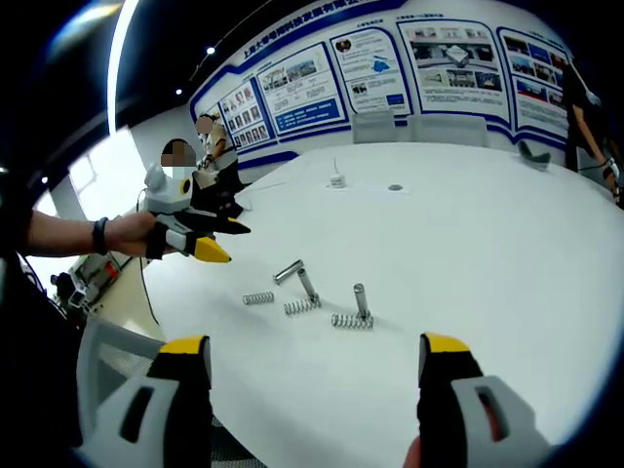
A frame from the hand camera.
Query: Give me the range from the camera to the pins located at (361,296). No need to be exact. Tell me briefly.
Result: I'd estimate 214 millimeters.
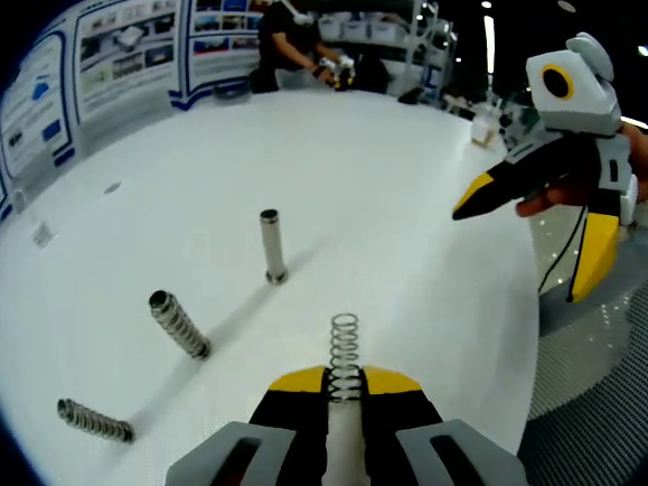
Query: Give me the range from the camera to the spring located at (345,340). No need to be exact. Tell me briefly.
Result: I'd estimate 140 millimeters.
